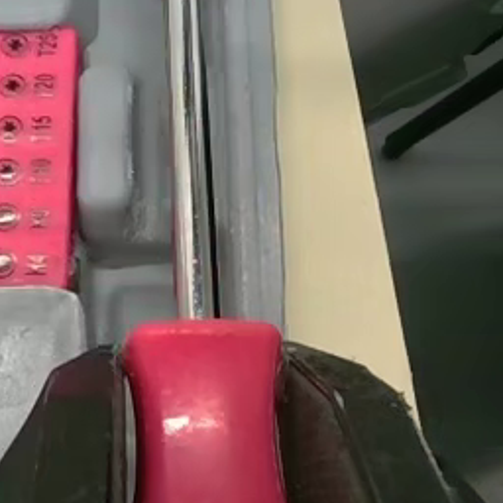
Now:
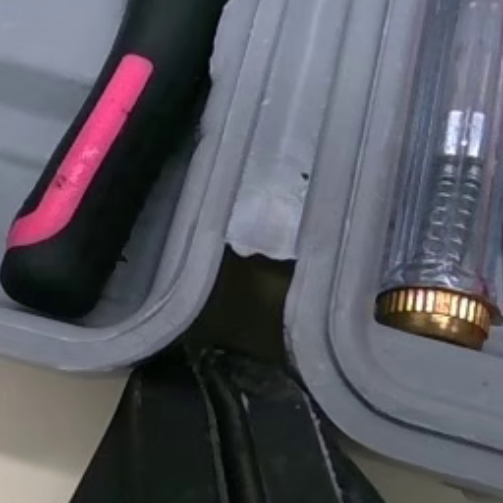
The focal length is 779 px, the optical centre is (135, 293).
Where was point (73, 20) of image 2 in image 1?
out of view
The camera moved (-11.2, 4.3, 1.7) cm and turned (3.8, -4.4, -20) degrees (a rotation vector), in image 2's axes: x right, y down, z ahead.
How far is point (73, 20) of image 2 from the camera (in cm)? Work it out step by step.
In image 1: out of view, so can't triangulate
Depth ≈ 10.9 cm
